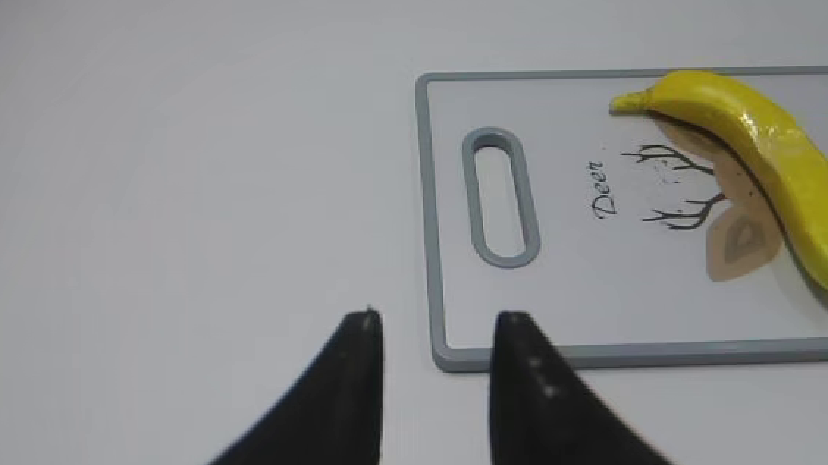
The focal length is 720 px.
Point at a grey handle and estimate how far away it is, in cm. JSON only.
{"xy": [499, 138], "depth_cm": 48.4}
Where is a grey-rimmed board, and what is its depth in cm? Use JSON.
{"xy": [617, 285], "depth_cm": 40.9}
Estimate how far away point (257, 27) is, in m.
0.570
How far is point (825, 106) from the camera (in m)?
0.506
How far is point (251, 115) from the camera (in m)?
0.504
